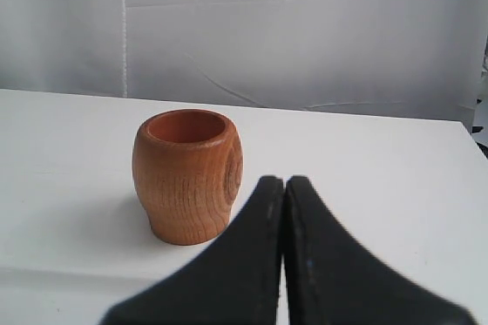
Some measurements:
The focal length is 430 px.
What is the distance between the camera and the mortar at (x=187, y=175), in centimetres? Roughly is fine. Roughly 38 cm from the viewpoint.
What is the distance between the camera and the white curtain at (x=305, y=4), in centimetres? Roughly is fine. Roughly 78 cm from the viewpoint.
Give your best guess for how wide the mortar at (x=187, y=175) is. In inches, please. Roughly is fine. About 4 in.
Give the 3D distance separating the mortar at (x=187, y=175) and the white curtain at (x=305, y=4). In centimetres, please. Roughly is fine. About 48 cm, straight-line.
